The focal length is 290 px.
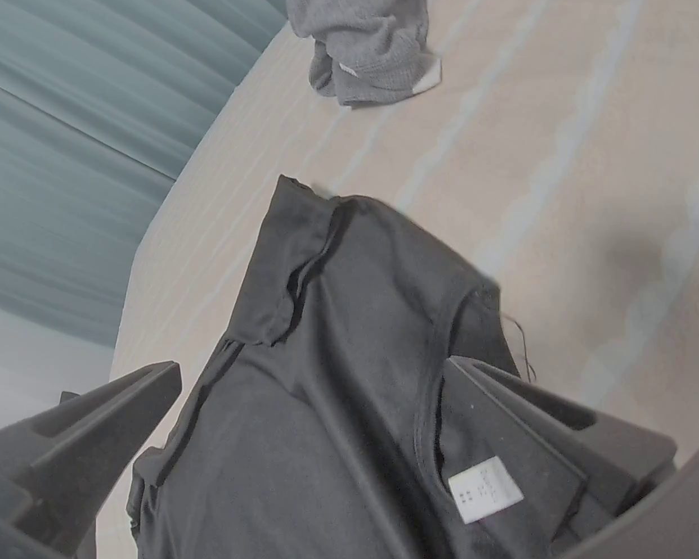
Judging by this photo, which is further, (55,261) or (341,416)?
(55,261)

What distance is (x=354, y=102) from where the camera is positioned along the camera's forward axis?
24.6 cm

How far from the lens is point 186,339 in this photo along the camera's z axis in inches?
14.59

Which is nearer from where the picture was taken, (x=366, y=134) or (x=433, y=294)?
(x=433, y=294)

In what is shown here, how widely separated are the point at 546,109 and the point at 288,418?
0.26 meters

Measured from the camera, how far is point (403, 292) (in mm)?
172

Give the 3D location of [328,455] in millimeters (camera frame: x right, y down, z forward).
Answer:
(-10, 109, 171)

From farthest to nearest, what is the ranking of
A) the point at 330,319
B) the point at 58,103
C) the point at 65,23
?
the point at 58,103, the point at 65,23, the point at 330,319

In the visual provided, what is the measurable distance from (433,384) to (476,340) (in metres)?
0.03

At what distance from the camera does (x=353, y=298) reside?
0.645ft

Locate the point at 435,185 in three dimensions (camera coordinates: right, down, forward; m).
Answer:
(0.057, -0.059, 0.181)

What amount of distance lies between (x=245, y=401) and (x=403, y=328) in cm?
15.6

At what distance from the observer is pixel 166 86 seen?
0.94 metres

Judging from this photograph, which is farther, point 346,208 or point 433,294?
point 346,208

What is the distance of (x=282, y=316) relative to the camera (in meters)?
0.23

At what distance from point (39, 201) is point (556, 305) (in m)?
1.96

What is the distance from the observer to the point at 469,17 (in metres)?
0.20

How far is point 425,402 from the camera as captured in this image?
0.474 feet

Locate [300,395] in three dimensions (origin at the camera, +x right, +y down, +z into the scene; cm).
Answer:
(-3.2, 8.2, 20.1)

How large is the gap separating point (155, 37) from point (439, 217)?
4.625ft

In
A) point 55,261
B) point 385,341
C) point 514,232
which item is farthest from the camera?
point 55,261

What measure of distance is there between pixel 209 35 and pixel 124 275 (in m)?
1.49

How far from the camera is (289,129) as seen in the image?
36.5 centimetres
